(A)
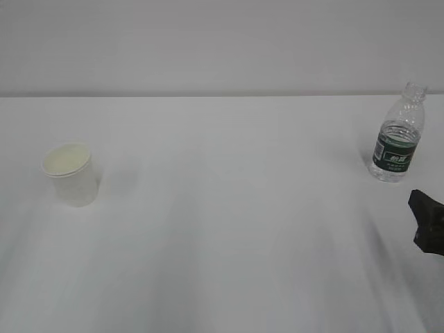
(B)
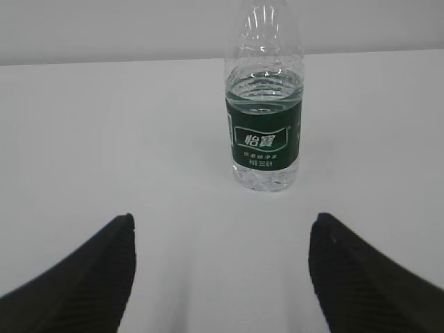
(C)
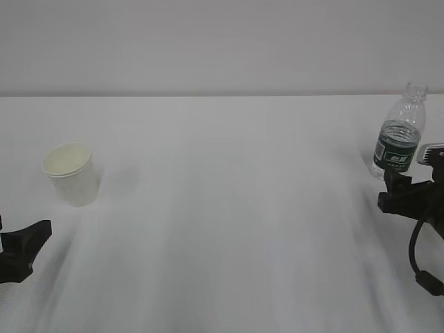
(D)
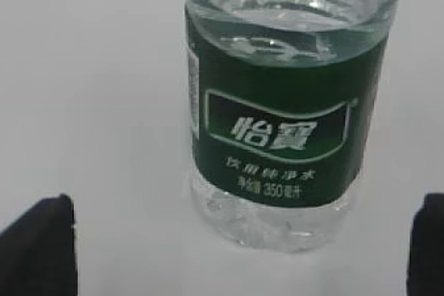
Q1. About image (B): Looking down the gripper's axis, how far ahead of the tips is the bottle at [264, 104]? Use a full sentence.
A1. Counting only the direction the gripper points, the bottle at [264, 104] is ahead of the jaw tips by 0.136 meters.

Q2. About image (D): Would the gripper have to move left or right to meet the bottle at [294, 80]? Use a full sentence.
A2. Relative to my fingers, the bottle at [294, 80] is on my right.

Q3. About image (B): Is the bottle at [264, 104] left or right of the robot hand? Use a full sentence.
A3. To center on the bottle at [264, 104], the arm must translate right.

